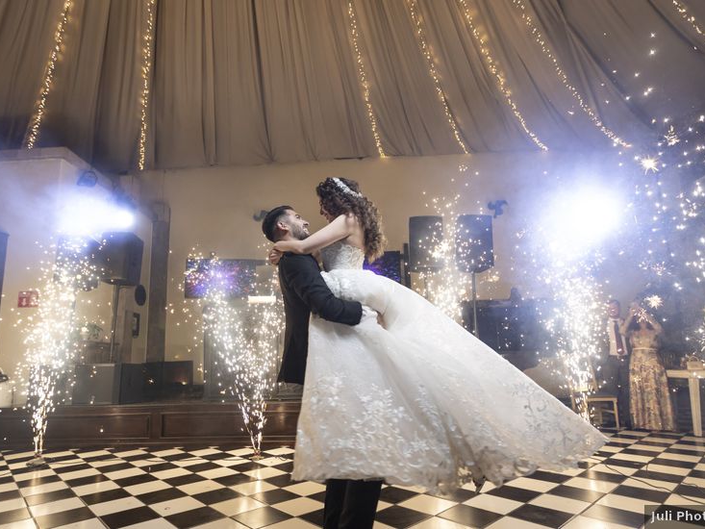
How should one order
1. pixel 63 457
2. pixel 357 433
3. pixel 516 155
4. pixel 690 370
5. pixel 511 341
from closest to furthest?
pixel 357 433, pixel 63 457, pixel 690 370, pixel 511 341, pixel 516 155

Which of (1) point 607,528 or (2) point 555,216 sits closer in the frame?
(1) point 607,528

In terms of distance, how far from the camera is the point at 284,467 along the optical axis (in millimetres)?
3262

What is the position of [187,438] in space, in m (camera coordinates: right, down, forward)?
(-1.58, 1.65, 4.12)

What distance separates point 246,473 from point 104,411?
194 centimetres

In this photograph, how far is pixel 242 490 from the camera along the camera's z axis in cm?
265

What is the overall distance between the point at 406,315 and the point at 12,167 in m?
5.23

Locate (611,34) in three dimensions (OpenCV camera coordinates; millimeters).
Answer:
(2243, -2006, 3943)

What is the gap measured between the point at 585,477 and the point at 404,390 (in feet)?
7.30

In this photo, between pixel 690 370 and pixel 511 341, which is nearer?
pixel 690 370

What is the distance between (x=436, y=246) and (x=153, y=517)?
4.15 m

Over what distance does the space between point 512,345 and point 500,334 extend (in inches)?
7.4

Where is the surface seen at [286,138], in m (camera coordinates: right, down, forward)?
(-0.88, -1.66, 5.76)

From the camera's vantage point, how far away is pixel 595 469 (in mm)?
3018

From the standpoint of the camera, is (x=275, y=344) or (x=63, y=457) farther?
(x=275, y=344)

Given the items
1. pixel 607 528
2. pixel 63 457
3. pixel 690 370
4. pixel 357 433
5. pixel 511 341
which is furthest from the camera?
pixel 511 341

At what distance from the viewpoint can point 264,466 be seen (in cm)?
331

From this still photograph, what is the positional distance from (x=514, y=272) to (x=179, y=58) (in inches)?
192

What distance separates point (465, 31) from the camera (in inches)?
169

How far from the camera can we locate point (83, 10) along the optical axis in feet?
12.9

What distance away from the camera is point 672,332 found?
5608 mm

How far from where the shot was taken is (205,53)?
4.57 meters

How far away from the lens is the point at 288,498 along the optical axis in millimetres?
2474
